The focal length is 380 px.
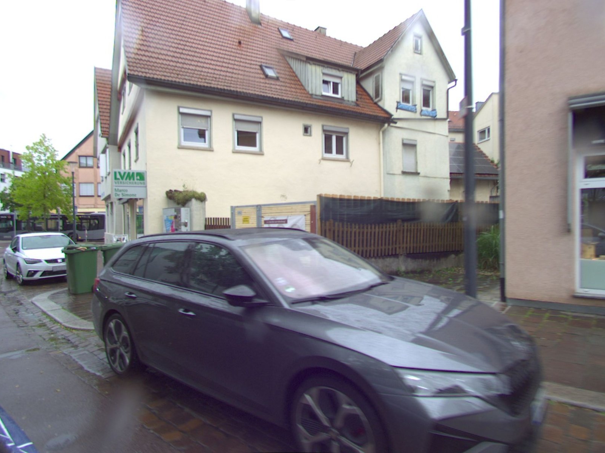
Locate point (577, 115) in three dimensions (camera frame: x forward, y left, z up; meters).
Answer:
(5.22, -3.73, 1.47)

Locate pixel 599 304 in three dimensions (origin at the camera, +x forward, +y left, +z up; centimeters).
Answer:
(531, -409, -105)

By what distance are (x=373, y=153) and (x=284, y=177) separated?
4.38 metres

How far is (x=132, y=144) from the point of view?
50.9 feet

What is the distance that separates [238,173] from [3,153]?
203 feet

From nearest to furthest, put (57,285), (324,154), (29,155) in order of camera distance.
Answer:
(57,285) → (324,154) → (29,155)

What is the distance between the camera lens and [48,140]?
68.3 ft

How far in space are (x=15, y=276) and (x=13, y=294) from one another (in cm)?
183

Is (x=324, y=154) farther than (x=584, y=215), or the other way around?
(x=324, y=154)

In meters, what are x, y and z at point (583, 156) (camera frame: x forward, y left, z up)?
(5.42, -3.96, 0.96)

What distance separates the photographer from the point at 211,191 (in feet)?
41.5

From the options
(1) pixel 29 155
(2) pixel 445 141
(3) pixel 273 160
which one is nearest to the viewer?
(3) pixel 273 160

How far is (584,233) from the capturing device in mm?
5451

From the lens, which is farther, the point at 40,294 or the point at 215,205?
the point at 215,205

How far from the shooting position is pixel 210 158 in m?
12.6

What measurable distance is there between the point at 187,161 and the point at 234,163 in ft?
5.25

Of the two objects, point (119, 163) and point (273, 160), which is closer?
point (273, 160)

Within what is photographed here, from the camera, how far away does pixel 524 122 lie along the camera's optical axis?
18.9 ft

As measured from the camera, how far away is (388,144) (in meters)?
16.4

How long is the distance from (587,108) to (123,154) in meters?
19.3

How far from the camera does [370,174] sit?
52.3 ft

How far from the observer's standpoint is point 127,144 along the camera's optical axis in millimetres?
17652

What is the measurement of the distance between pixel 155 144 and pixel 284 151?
4.54 meters
